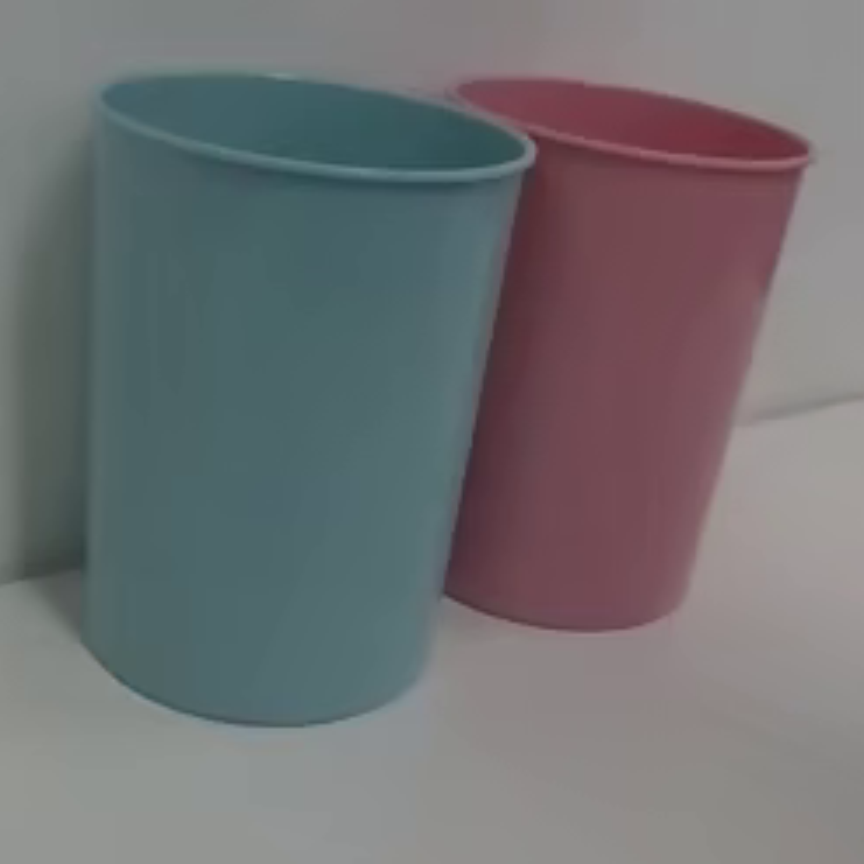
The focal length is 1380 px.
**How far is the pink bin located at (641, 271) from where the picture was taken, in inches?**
22.1 in

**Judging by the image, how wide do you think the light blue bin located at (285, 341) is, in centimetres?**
14.3 cm

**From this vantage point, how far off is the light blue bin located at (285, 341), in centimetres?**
46.9 cm

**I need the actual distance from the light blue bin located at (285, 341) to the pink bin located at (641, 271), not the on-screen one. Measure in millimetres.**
170 mm

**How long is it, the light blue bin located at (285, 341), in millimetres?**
267 mm

